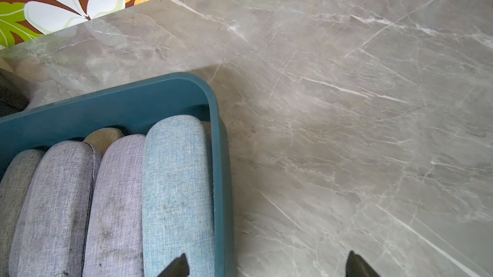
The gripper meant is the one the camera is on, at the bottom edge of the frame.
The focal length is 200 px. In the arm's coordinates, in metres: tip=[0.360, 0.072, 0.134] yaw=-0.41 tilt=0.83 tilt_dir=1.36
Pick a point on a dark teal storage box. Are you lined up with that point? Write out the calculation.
Dark teal storage box: pixel (129, 107)
Going straight down, the gripper lands at: (288, 249)
Offset right in the picture ≈ -0.178 m
Offset up in the picture ≈ 0.145 m
Picture right, in the arm's axes = (cos(yaw), sin(yaw)) = (cos(-0.41), sin(-0.41)) = (0.917, -0.399)
Picture up, in the arm's axes = (-sin(yaw), cos(yaw)) = (0.399, 0.917)
Move = offset right · picture right + offset up · picture up = -0.178 · (0.917, -0.399) + 0.145 · (0.399, 0.917) = (-0.105, 0.204) m
Target = tip + move = (0.360, 0.072) + (-0.105, 0.204) = (0.255, 0.276) m
Length of the move = √((-0.105)² + 0.204²) = 0.229 m
Lined up (within 0.02 m)? 0.229 ≥ 0.02, so no
